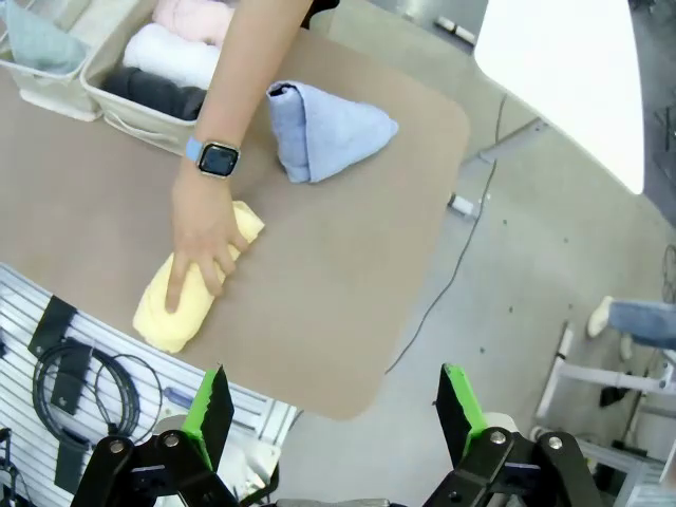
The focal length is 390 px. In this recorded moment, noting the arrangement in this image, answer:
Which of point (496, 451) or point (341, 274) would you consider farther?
point (341, 274)

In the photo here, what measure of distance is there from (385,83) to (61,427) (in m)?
0.967

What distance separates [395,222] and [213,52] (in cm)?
34.4

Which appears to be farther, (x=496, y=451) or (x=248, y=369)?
(x=248, y=369)

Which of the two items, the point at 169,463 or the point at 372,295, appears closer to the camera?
the point at 169,463

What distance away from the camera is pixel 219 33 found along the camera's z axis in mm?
453

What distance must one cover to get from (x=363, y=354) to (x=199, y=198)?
1.007ft

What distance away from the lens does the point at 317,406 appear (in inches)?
21.19

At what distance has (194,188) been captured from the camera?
41.6cm

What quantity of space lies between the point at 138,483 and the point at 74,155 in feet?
2.092

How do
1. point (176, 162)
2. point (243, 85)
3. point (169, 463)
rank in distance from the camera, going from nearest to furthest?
point (169, 463)
point (243, 85)
point (176, 162)

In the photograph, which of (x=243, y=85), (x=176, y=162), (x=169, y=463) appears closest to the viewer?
(x=169, y=463)

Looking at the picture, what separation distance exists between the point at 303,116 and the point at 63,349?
70.2 cm

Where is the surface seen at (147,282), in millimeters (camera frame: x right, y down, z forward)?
(-277, 25, 535)

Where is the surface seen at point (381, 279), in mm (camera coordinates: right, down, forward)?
(70, 19, 532)

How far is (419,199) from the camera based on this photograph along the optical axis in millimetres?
527

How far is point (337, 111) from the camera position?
16.35 inches

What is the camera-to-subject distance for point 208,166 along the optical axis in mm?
399

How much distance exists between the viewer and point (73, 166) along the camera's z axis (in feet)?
1.751

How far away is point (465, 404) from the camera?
4.60 inches

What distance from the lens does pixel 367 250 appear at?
532 mm

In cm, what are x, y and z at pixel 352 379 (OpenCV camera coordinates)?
(2.9, 16.4, 53.8)

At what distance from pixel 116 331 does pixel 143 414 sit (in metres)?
0.176
